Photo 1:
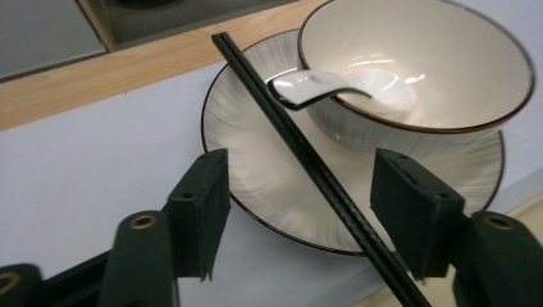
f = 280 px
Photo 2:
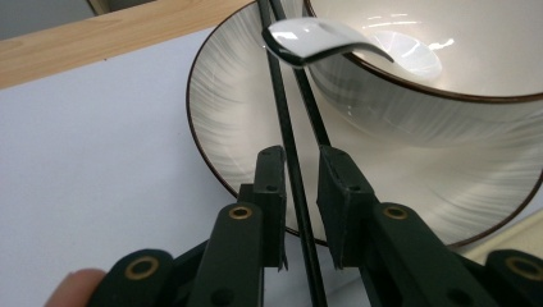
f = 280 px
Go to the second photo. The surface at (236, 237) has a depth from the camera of 6.3 centimeters.
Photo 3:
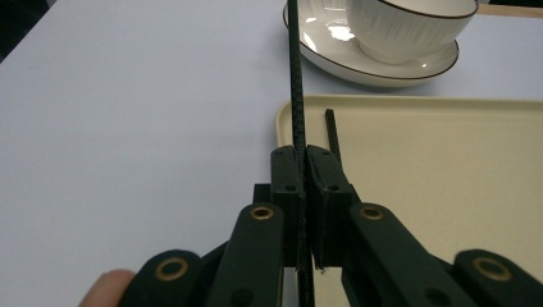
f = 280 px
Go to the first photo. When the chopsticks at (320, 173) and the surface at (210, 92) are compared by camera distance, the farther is the surface at (210, 92).
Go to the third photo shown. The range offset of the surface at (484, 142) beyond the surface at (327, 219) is 16.0 centimeters.
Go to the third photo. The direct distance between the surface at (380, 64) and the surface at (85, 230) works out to 28.5 centimeters.
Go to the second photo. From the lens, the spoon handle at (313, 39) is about 7.8 centimeters away.
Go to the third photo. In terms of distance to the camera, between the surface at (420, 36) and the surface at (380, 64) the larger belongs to the surface at (380, 64).
